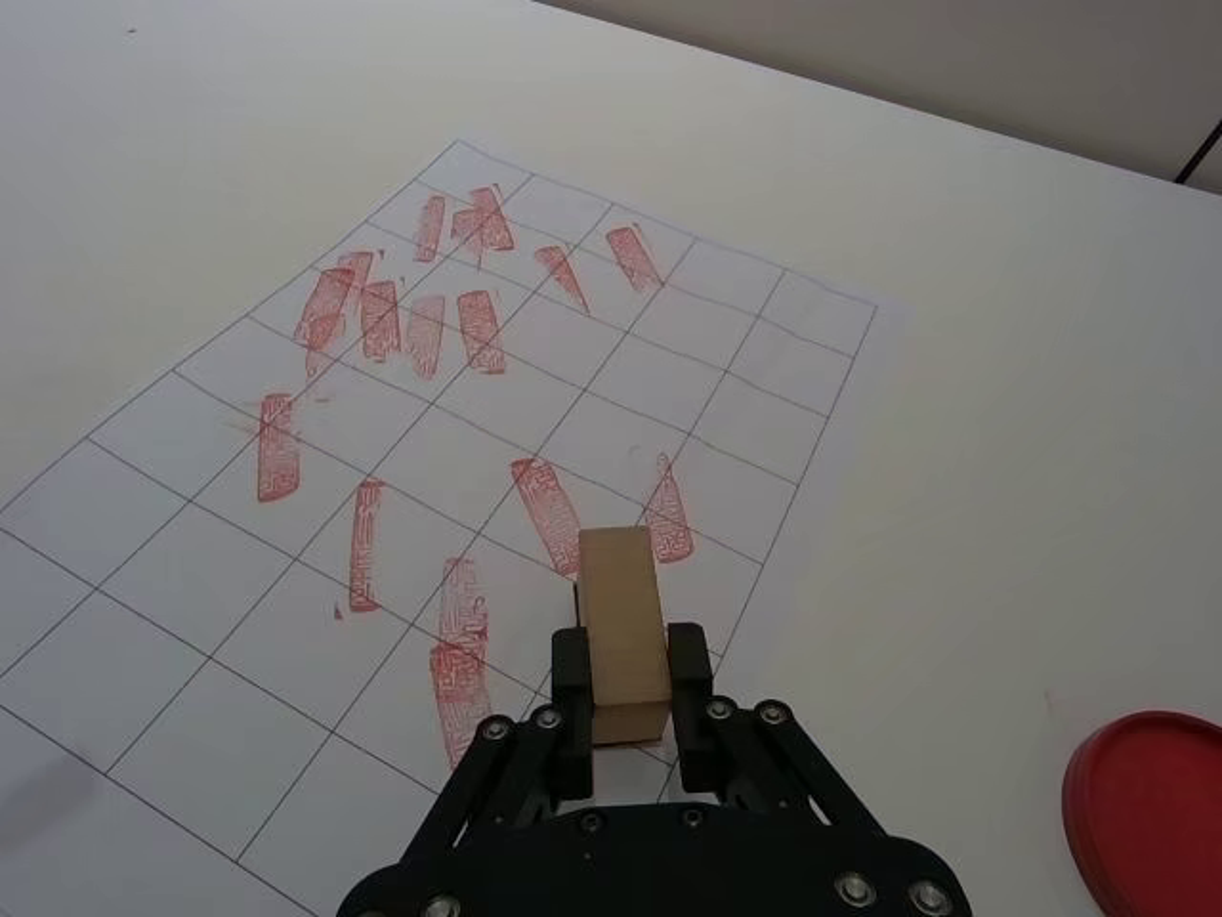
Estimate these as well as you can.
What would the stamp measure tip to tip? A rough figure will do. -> 5 cm.
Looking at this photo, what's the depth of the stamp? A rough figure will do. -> 17 cm.
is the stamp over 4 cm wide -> No.
